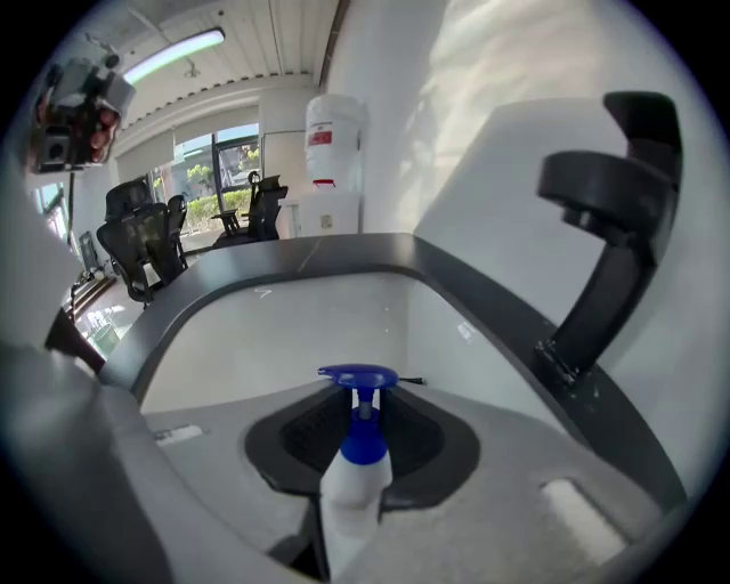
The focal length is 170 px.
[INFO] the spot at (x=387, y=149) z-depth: 18.5 inches
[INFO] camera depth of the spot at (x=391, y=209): 20.3 inches
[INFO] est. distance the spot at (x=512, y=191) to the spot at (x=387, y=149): 18.5 inches
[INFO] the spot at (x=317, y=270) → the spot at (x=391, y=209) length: 15.8 inches
